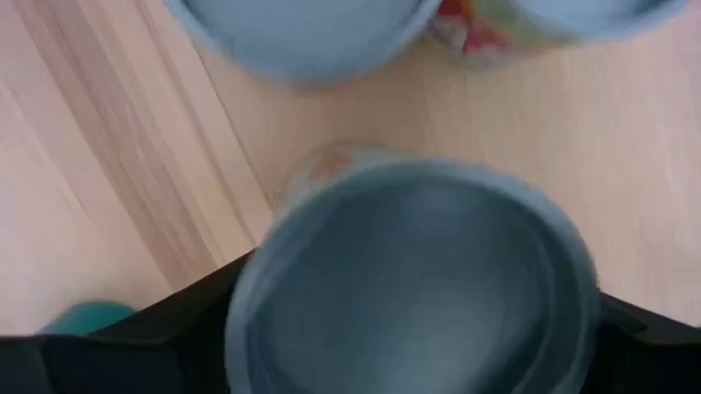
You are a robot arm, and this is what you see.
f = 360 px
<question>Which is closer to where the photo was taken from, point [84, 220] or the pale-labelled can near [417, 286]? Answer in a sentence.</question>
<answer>In the depth comparison of point [84, 220] and the pale-labelled can near [417, 286], the closer one is the pale-labelled can near [417, 286].</answer>
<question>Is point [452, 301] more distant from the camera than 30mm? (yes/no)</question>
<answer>yes</answer>
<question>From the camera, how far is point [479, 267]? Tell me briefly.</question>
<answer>The estimated depth of point [479, 267] from the camera is 73mm.</answer>
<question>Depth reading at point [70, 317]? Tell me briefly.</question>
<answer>From the viewpoint of this photo, point [70, 317] is 183mm away.</answer>
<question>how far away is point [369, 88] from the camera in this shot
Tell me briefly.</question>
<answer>The distance between the lens and point [369, 88] is 174mm.</answer>
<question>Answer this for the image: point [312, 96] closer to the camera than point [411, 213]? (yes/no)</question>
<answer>no</answer>
